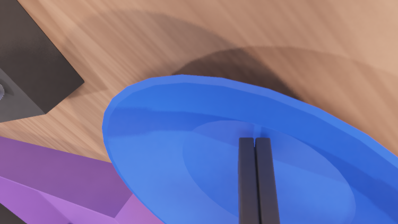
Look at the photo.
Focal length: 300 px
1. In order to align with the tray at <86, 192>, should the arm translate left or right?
Left
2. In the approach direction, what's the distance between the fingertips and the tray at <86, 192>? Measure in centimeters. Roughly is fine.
3 centimeters
